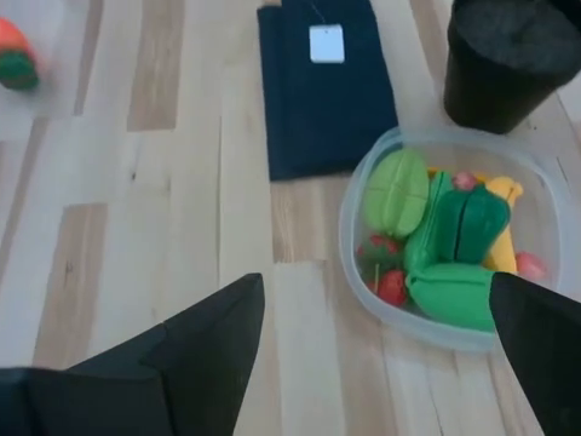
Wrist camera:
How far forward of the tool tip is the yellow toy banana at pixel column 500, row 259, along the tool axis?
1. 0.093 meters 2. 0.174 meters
2
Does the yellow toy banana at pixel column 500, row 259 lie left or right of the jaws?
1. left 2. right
2
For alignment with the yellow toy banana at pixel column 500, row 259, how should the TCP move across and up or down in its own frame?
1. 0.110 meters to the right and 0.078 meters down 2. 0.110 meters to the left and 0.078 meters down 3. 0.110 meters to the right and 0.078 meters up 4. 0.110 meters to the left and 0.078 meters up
1
